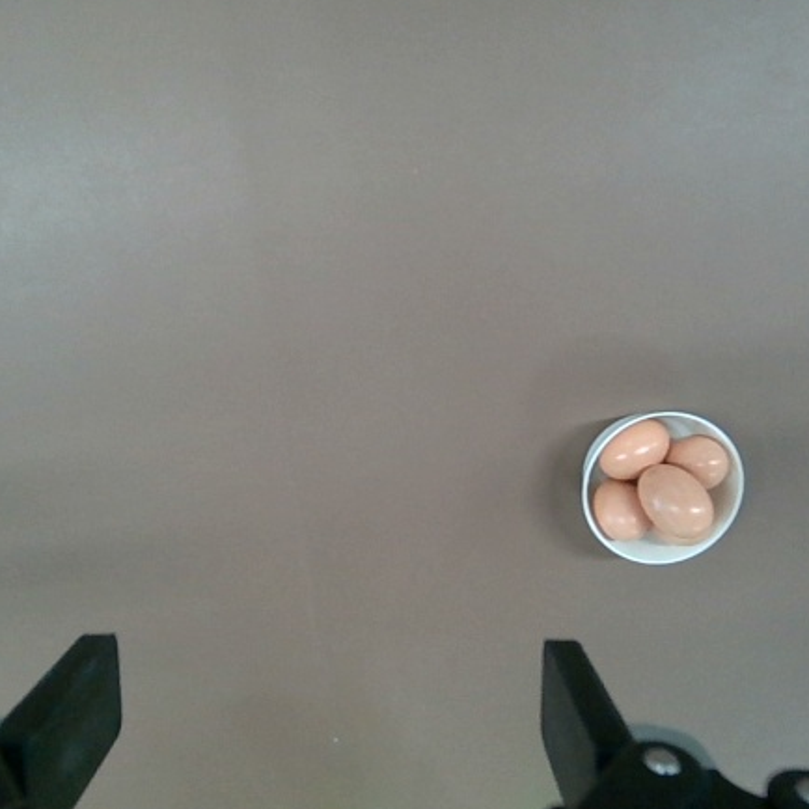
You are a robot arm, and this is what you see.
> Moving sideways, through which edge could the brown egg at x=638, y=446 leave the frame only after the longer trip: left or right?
Left
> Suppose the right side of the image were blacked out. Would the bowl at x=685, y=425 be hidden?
Yes
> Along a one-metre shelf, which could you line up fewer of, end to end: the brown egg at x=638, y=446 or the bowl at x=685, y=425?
The bowl
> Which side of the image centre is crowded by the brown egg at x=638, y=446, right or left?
Right
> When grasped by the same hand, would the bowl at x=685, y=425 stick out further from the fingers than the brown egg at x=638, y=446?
Yes
